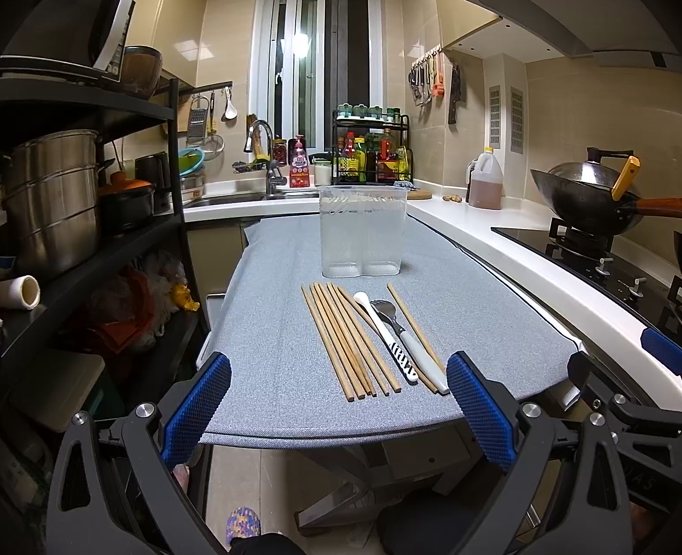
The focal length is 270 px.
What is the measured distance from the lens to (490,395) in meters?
0.076

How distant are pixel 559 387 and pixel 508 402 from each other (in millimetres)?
280

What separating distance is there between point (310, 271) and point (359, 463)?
0.369 meters

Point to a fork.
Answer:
(405, 338)

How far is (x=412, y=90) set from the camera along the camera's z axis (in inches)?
44.57

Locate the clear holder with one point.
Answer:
[361, 232]

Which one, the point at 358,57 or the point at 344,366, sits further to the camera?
the point at 358,57

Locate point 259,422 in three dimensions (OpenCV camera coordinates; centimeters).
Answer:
(-6.8, 12.2, 19.7)

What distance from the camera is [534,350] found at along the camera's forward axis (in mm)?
270

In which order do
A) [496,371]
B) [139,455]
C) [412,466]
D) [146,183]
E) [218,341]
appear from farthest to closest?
[146,183]
[412,466]
[218,341]
[496,371]
[139,455]

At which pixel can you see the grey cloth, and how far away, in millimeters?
[273, 298], 398 millimeters

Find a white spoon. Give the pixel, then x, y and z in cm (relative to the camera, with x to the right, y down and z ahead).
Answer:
[383, 329], at (5.1, 6.2, 31.6)

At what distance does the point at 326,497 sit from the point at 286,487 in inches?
11.01

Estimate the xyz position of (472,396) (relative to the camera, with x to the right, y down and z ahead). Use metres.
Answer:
(0.049, 0.044, 0.086)

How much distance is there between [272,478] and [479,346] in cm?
85.1

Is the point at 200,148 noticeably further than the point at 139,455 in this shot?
Yes

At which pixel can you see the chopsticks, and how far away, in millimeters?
(343,338), 309 millimeters

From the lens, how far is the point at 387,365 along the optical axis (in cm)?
27.2

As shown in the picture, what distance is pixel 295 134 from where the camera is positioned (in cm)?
137.5

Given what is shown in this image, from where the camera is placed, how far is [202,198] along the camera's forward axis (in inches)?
48.97

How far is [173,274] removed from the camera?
87.0 centimetres

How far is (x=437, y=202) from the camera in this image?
953mm
